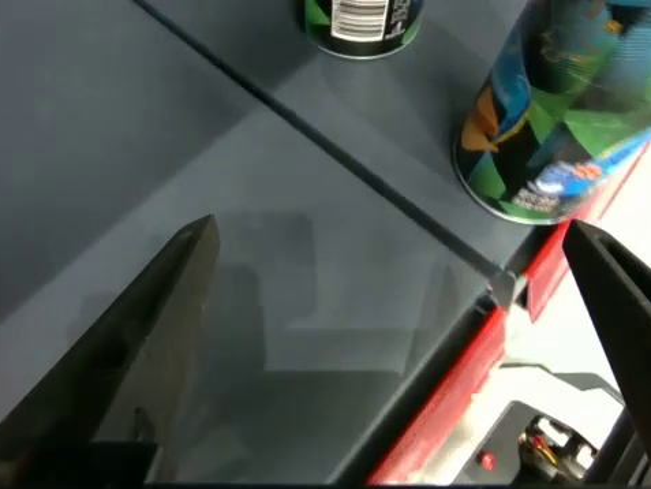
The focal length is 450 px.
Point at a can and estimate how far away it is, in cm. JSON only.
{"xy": [359, 29], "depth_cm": 21.2}
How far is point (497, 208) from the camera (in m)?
0.196
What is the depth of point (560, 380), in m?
0.905
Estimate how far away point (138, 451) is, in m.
0.066
